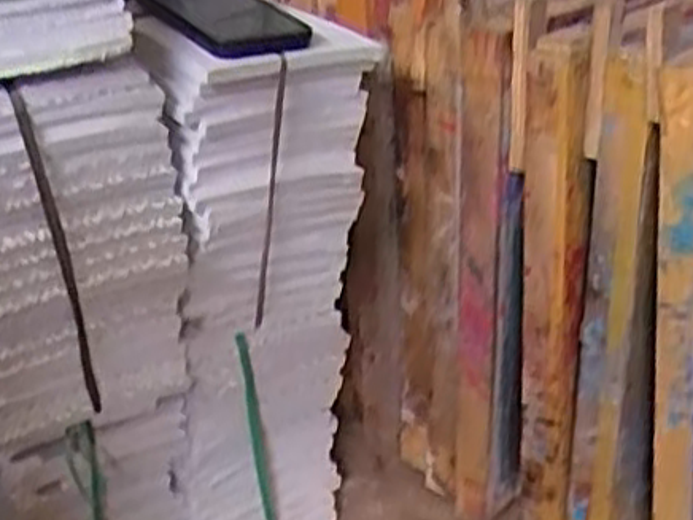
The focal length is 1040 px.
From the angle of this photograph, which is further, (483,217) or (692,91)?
(483,217)

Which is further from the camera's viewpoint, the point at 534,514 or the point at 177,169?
the point at 534,514

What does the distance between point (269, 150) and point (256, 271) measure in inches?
3.65

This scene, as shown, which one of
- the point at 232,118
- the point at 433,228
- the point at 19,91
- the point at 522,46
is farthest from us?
the point at 433,228

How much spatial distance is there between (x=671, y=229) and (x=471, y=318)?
0.644 ft

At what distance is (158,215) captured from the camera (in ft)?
2.339

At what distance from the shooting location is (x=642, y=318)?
2.725 ft

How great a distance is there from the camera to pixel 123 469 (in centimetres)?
78.1

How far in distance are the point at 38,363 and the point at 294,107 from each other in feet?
0.833

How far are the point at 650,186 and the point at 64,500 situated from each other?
0.487 meters

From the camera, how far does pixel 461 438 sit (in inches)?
37.60

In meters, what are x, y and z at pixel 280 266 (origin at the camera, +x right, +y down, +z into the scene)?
(-0.050, 0.005, 0.781)

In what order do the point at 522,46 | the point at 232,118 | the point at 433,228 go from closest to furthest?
the point at 232,118 < the point at 522,46 < the point at 433,228

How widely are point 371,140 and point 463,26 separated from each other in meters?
0.164

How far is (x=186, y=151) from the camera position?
71.5 centimetres

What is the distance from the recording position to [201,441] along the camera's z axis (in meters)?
0.816

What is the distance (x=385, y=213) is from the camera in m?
0.947

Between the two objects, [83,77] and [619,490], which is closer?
[83,77]

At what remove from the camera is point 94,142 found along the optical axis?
67.1 cm

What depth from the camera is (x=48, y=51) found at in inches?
24.24

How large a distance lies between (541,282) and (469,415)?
6.67 inches

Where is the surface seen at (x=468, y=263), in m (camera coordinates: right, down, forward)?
(0.101, 0.003, 0.868)

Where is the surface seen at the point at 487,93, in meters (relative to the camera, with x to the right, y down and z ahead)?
(0.109, -0.130, 0.813)
